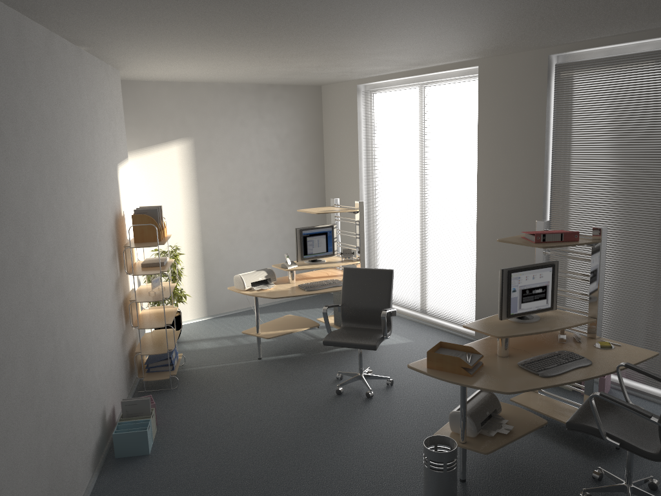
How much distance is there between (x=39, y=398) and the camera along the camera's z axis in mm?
3083

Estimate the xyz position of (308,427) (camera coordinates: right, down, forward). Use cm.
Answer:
(-17, 143, 456)

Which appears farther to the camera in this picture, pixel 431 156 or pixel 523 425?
pixel 431 156

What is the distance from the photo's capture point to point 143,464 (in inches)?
162

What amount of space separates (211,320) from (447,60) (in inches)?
167

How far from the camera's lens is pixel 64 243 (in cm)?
366

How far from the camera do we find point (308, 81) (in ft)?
24.0

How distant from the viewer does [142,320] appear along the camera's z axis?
5.42 m

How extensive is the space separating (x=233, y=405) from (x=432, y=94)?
13.0ft

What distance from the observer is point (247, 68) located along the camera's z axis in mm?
5837

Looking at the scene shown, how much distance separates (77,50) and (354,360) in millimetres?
3762

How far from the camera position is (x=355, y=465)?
13.2 feet

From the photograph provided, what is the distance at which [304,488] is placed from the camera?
3768 millimetres

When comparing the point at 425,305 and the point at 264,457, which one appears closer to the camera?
the point at 264,457

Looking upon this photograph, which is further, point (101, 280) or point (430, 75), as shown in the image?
point (430, 75)

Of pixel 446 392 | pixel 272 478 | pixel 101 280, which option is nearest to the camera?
pixel 272 478

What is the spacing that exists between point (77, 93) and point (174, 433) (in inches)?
106

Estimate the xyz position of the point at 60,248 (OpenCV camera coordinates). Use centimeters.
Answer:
(-169, 0, 358)

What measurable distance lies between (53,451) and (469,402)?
2629mm

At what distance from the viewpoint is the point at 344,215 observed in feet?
26.3

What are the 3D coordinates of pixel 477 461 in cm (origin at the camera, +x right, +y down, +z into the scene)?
(103, 149, 401)

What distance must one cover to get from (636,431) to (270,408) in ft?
9.19

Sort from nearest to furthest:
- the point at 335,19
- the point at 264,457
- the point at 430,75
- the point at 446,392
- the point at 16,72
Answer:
the point at 16,72, the point at 335,19, the point at 264,457, the point at 446,392, the point at 430,75
